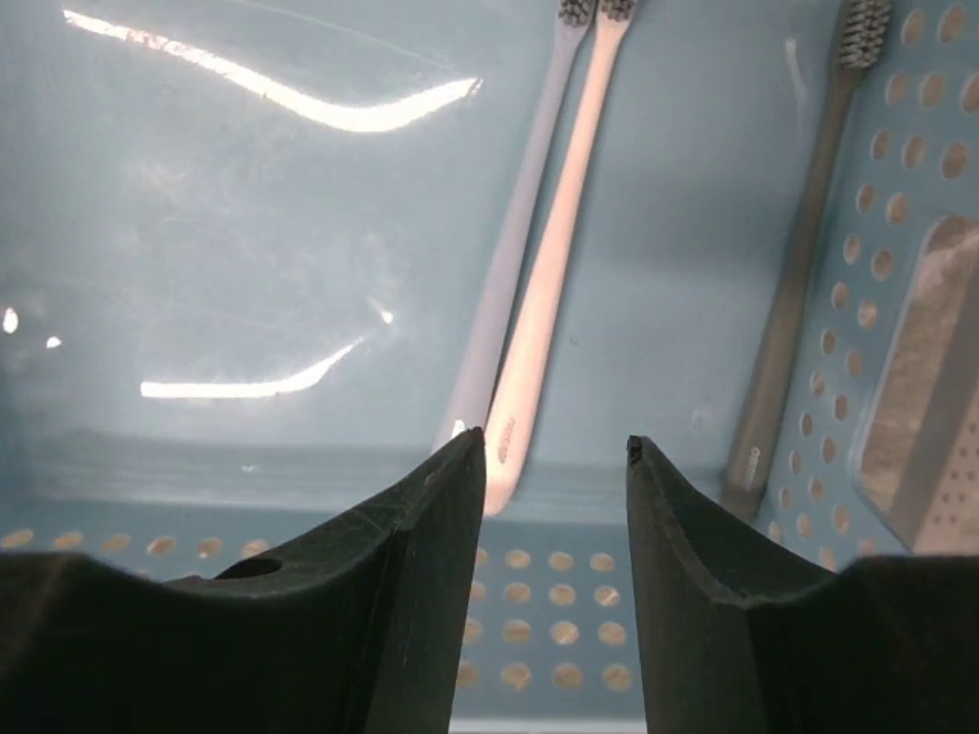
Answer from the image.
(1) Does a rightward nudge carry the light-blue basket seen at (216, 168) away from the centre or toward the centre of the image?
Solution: Toward the centre.
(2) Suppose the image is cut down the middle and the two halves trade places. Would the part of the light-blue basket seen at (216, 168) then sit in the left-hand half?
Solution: No.
